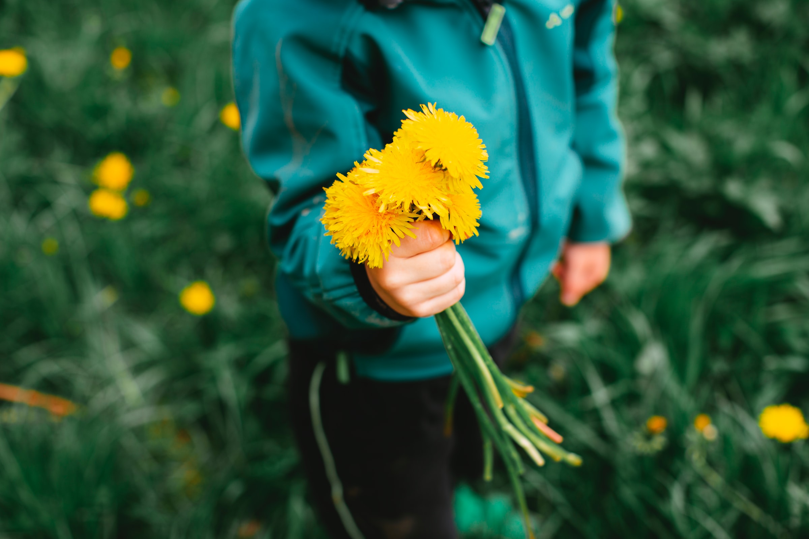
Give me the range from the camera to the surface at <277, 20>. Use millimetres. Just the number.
466
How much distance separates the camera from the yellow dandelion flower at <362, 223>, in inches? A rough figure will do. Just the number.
13
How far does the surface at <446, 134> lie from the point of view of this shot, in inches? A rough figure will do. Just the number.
12
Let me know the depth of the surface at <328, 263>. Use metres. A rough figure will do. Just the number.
0.43
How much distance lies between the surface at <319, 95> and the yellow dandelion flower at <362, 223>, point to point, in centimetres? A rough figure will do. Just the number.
18
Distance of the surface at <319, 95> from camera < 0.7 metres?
yes
